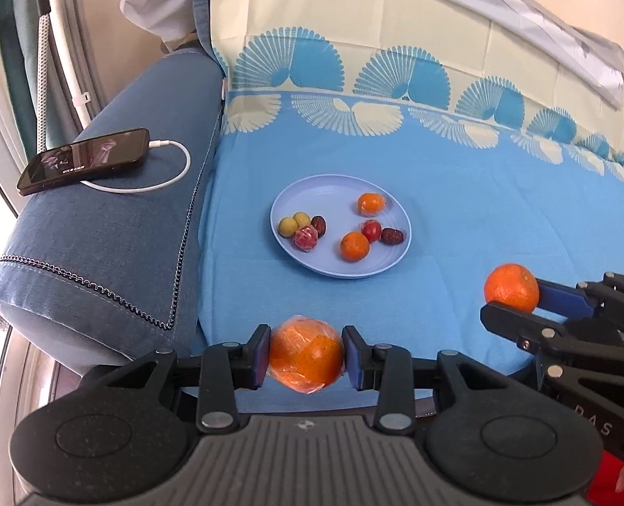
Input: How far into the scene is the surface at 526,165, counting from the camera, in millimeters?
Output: 621 mm.
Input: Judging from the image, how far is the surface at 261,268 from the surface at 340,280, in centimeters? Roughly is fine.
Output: 10 cm.
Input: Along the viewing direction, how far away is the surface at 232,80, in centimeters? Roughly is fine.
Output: 60 cm.
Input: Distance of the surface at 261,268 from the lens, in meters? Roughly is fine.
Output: 0.38 m.
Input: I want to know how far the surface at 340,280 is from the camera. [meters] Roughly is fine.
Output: 0.38 m.
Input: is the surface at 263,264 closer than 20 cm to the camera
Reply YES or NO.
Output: NO.
